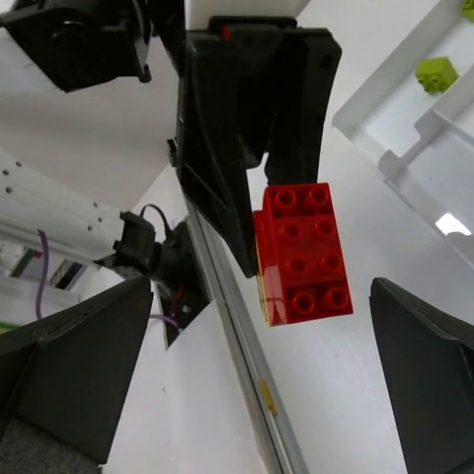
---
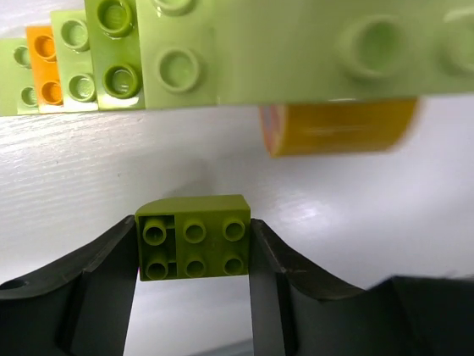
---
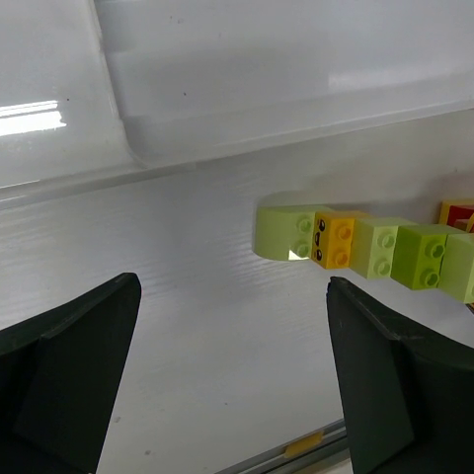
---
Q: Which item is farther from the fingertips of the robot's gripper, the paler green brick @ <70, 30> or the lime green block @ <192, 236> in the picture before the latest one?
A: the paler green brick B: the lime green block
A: A
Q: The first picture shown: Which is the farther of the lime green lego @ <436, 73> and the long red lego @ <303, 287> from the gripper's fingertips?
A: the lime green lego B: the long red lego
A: A
